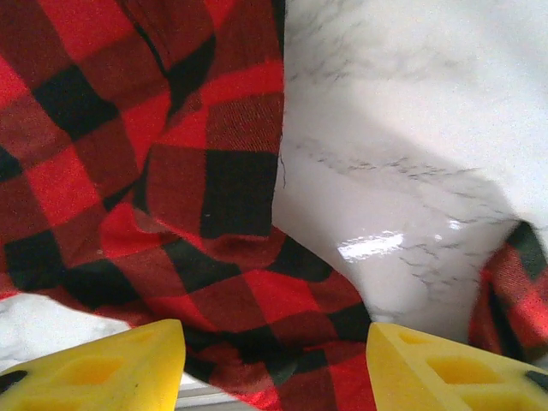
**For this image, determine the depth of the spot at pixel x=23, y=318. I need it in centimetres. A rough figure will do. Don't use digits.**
Twenty-seven centimetres.

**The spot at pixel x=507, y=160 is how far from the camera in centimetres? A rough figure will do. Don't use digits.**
Eighteen centimetres.

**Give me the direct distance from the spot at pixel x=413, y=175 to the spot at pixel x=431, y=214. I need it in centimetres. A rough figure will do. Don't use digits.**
Three centimetres.

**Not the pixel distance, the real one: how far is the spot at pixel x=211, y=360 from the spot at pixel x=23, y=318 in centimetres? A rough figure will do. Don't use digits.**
Seventeen centimetres.

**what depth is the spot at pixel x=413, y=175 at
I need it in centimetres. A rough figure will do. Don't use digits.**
Nineteen centimetres.

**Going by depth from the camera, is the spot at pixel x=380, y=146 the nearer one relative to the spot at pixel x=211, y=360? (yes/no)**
Yes.

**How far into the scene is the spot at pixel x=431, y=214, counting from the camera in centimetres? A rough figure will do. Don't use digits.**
Twenty centimetres.

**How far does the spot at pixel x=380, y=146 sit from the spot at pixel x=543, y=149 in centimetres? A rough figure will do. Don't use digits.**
Eight centimetres.

